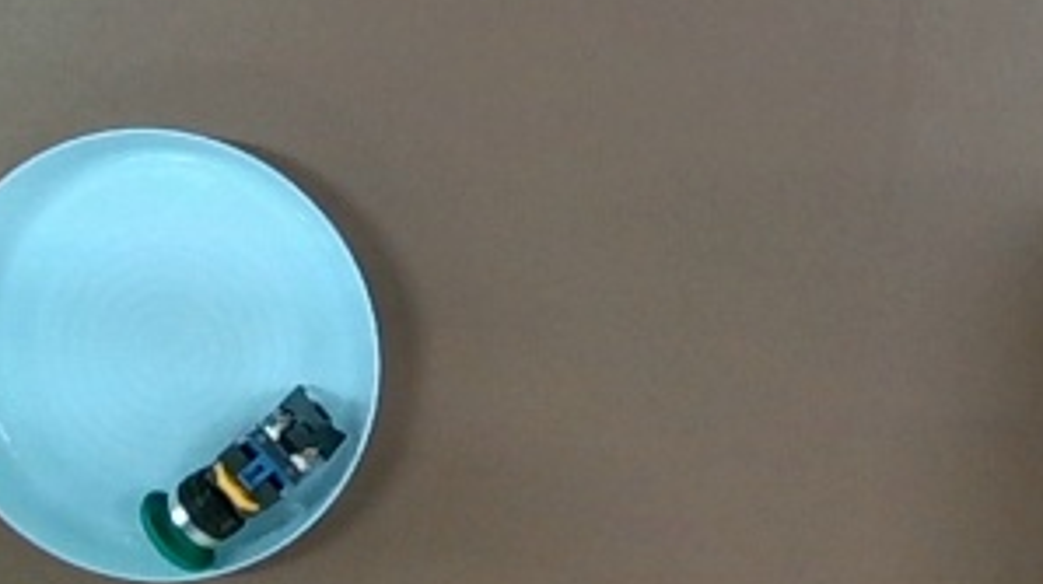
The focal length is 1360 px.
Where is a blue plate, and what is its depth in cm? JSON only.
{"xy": [148, 285], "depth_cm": 55.8}
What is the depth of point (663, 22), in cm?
54.1
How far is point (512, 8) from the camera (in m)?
0.543
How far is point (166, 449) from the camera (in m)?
0.565
